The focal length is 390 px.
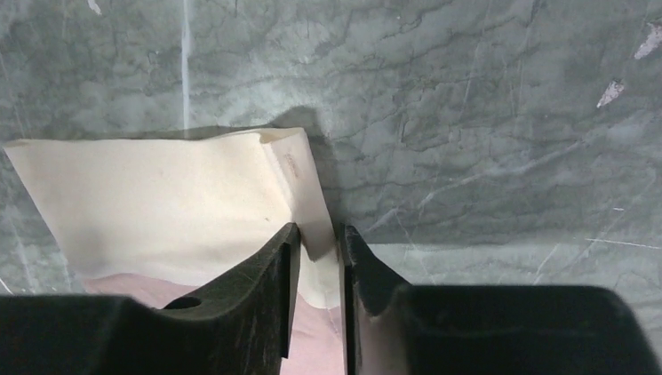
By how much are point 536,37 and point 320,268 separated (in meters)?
0.112

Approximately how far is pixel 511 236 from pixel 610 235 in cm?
3.0

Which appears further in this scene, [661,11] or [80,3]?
[80,3]

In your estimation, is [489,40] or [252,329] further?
[489,40]

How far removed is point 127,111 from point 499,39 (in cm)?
13.2

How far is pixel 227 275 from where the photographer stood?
0.095 meters

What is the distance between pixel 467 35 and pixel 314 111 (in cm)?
5.2

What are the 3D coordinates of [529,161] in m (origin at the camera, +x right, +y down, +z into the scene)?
(0.061, -0.008, 0.118)

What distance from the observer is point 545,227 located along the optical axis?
0.422 feet

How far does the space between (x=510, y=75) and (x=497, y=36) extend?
0.038 ft

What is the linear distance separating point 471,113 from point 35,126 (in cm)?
17.7

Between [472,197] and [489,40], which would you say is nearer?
[489,40]

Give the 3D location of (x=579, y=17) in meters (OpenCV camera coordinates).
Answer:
(0.063, -0.043, 0.095)

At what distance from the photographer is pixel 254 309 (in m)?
0.079

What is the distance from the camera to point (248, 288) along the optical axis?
0.086 meters

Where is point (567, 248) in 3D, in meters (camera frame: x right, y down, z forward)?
(0.081, 0.021, 0.131)

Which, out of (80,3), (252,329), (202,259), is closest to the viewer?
(252,329)

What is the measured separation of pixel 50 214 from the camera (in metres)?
0.190

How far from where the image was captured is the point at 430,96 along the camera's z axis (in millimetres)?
116

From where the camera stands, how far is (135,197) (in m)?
0.170

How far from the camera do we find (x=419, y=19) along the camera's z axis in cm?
10.5

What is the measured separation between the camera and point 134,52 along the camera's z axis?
0.134m

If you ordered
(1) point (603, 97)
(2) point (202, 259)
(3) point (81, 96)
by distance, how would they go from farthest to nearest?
(2) point (202, 259), (3) point (81, 96), (1) point (603, 97)
